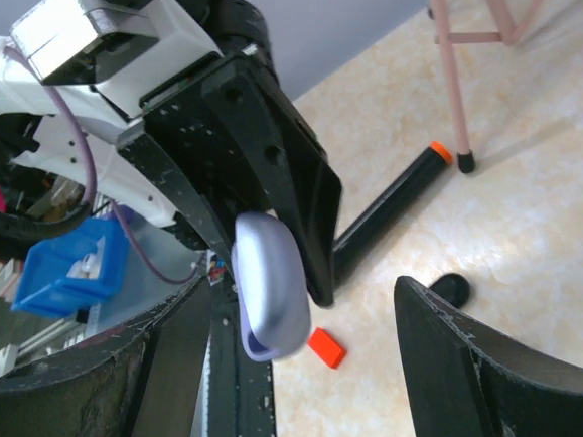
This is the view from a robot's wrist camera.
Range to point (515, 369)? The depth is 7.0 cm.
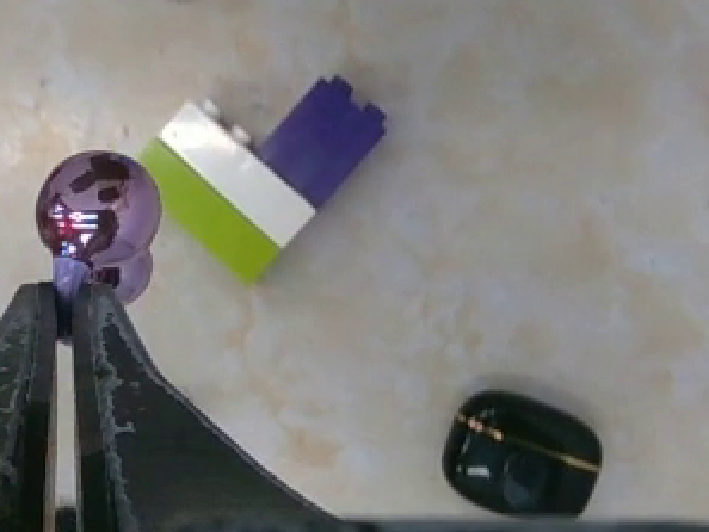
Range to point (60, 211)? The depth is 14.3 cm.
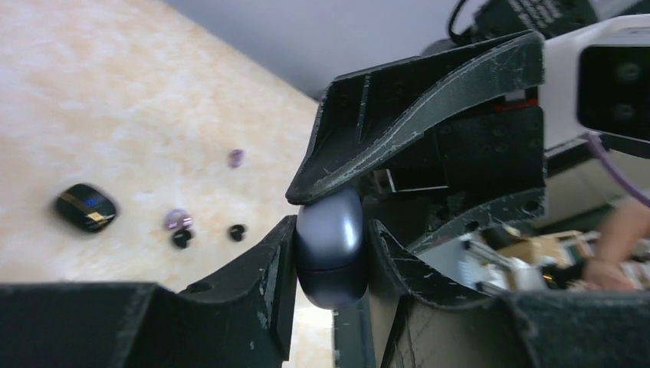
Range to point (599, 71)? The depth is 14.6 cm.
